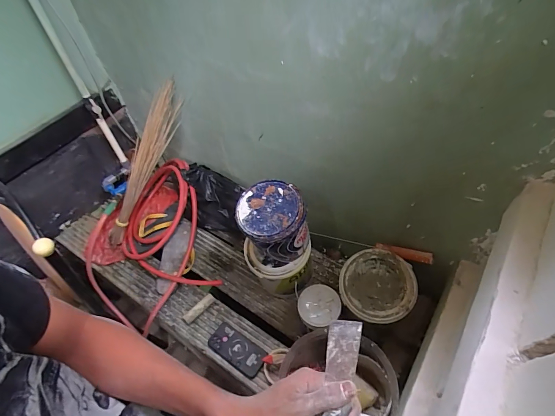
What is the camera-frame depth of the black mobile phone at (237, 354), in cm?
92.9
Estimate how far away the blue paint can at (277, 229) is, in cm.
81.3
